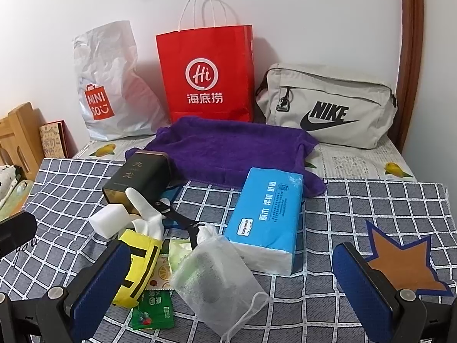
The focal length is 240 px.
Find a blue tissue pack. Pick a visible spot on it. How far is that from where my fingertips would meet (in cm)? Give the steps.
Where the fingertips would meet: pixel (233, 239), depth ≈ 12.9 cm
Blue tissue pack: pixel (262, 227), depth ≈ 28.4 cm
Forward = object depth - fingertip depth = 28.4 - 12.9 = 15.5 cm
Right of the fingertips ≈ 3.6 cm
Down from the fingertips ≈ 2.9 cm
Distance = √(forward² + right² + down²) = √(15.5² + 3.6² + 2.9²) = 16.2 cm
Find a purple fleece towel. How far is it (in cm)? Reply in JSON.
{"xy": [208, 151], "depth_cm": 54.0}
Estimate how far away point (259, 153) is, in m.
0.521
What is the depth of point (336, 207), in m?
0.374
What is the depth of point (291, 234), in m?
0.276
